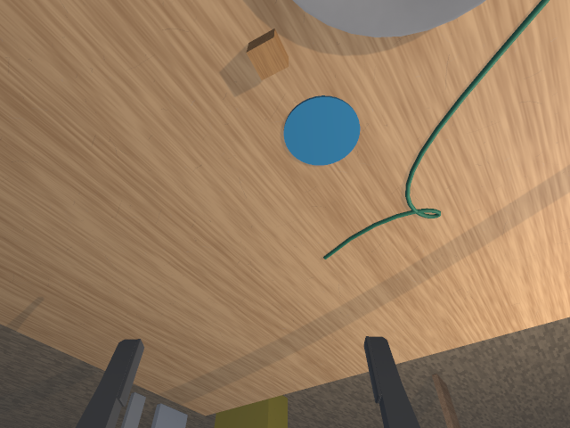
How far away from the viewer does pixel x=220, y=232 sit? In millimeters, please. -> 537 millimeters.
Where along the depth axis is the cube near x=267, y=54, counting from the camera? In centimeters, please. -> 33.7 centimeters.
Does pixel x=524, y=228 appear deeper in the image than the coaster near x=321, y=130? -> Yes.
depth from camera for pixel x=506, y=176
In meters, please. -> 0.467 meters.
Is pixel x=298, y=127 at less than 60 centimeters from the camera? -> Yes.
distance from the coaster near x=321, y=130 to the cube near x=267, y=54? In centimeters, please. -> 11.4 centimeters.
